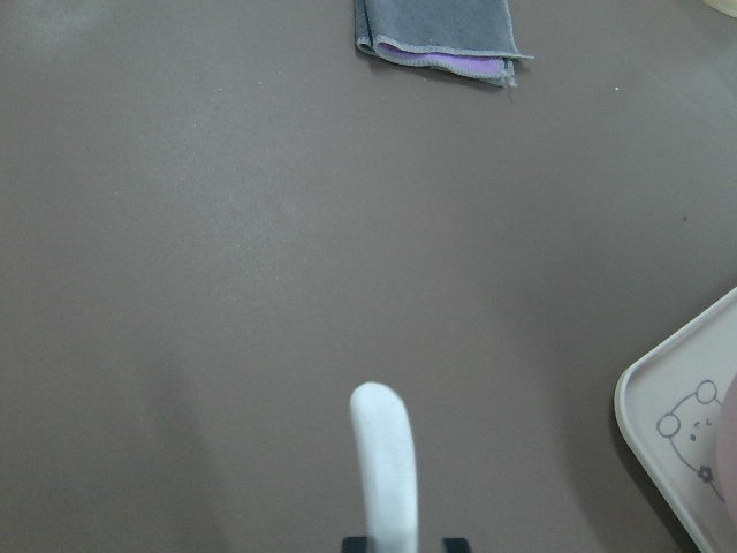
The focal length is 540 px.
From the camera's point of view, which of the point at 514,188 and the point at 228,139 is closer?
the point at 228,139

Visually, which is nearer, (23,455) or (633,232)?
(23,455)

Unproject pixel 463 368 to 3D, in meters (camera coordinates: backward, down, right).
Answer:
(-0.300, 0.049, 0.053)

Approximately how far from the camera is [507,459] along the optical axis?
0.285 meters

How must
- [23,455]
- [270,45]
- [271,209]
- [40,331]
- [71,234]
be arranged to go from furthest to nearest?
[270,45]
[271,209]
[71,234]
[40,331]
[23,455]

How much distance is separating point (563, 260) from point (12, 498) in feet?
1.053

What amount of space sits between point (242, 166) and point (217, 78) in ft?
0.215

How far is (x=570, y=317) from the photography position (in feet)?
1.093

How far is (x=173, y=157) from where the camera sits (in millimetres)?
303

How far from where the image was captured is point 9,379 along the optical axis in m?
0.237

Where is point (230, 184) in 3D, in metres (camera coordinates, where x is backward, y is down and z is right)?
(-0.306, -0.054, -0.079)

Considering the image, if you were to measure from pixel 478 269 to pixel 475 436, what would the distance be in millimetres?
101

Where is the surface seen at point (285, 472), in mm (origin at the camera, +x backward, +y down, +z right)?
(-253, 91, -40)

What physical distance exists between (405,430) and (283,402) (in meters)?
0.062

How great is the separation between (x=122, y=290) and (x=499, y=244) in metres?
0.220

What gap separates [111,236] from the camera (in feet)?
0.904

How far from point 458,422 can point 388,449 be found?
0.053m

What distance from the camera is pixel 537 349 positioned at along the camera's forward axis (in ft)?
1.042

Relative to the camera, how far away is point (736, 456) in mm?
257

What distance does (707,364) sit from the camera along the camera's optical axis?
342mm

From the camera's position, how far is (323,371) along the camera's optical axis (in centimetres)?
27.7

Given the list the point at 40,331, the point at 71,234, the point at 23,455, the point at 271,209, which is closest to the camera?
the point at 23,455

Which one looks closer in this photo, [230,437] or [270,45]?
[230,437]
